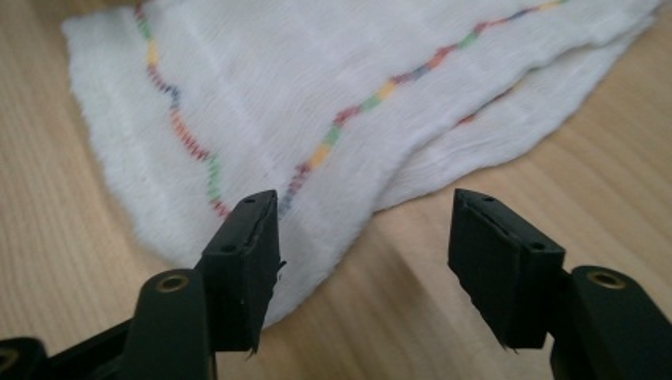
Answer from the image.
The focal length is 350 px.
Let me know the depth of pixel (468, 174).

Around 139 millimeters.

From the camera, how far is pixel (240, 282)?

Around 65 millimeters.

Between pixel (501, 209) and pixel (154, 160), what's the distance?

Around 117 millimeters.

